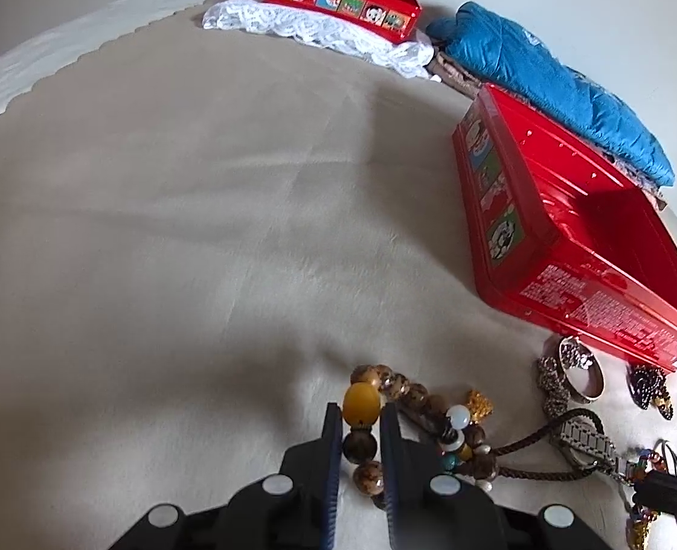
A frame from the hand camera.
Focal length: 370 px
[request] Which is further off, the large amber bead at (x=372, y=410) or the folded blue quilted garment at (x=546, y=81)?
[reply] folded blue quilted garment
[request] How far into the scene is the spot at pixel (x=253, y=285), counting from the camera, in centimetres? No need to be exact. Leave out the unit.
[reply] 17
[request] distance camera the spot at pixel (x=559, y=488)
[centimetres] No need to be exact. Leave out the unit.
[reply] 15
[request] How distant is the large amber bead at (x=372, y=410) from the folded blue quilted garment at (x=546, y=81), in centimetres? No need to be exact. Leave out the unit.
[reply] 55
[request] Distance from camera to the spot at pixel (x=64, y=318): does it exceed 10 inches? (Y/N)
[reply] N
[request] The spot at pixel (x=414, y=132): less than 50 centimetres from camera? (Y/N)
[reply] Y
